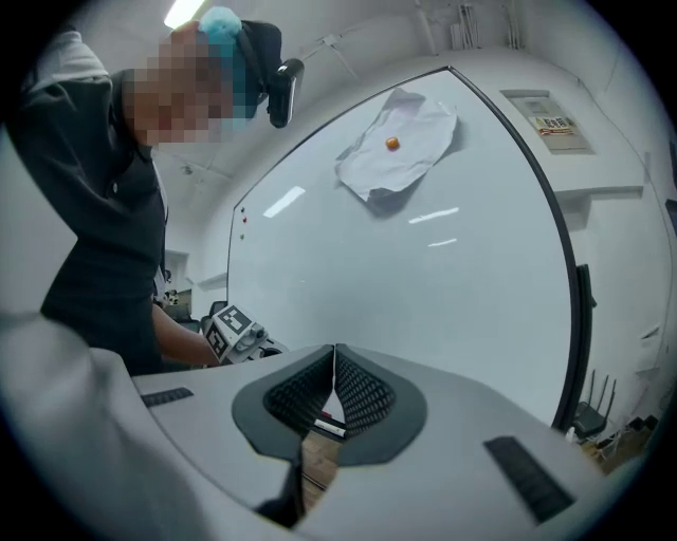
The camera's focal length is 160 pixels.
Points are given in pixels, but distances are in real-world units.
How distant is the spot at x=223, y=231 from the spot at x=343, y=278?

The direct distance between the spot at x=343, y=278 and the spot at x=223, y=231 works out to 92.8 in.

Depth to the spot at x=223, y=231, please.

Along the camera's viewing axis, the spot at x=223, y=231 is 77.4 in out.

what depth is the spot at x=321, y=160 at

The depth at the spot at x=321, y=160 is 16.9 in.

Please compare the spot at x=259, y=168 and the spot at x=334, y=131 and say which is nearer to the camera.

Of the spot at x=334, y=131 and the spot at x=259, y=168, the one nearer the lens is the spot at x=334, y=131.

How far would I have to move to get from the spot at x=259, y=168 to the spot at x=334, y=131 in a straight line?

distance from the spot at x=259, y=168 to the spot at x=334, y=131 is roughly 67.1 in

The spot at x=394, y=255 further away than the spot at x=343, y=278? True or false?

False.

